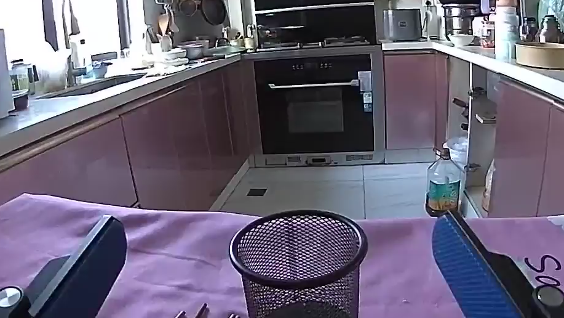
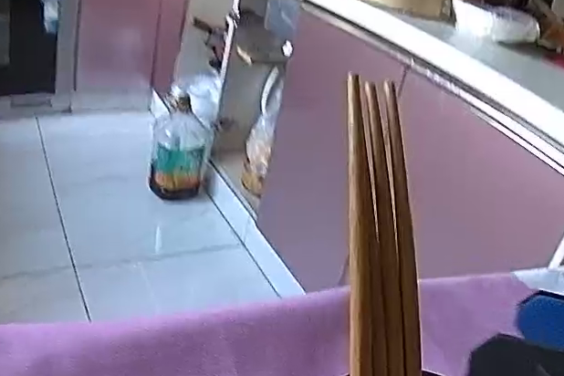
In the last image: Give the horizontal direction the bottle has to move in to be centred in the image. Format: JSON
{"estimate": "right"}

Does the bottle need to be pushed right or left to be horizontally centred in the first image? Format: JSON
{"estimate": "left"}

